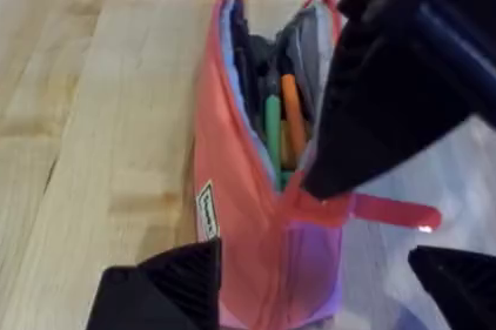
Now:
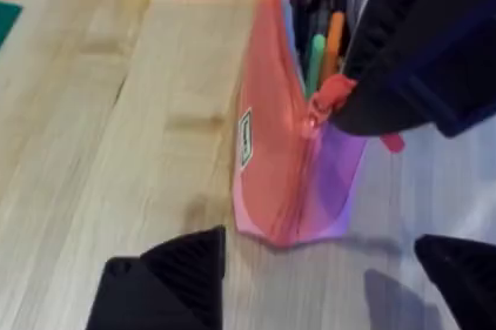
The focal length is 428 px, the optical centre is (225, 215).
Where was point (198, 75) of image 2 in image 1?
[141, 150]
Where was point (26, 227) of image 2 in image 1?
out of view
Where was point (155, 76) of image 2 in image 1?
[92, 155]
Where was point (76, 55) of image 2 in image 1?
out of view
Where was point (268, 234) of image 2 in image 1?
[253, 325]
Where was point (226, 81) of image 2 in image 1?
[174, 153]
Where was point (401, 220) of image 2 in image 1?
[393, 286]
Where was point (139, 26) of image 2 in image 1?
[68, 103]
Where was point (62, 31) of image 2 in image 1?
out of view
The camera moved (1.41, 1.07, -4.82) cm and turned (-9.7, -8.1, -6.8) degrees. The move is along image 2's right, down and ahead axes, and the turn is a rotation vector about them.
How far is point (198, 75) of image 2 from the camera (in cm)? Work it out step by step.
Same point in image 1: (141, 150)
Lens distortion: small
Without the rotation = (141, 150) rotated by (9.7, 8.1, 6.8) degrees = (213, 69)
Disparity in x = 213 - 198 = 15 px
Pixels from centre = 213 - 225 = -12 px
Depth = (focal length * move right - pixels from centre * move ahead) / disparity = (428 * 1.41 - (-12) * (-4.82)) / 15 = (603.48 - 57.84) / 15 = 545.64 / 15 = 36.4 cm
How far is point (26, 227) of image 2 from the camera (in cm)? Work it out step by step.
Same point in image 1: out of view, so can't triangulate
Depth by eye: about 30.6 cm
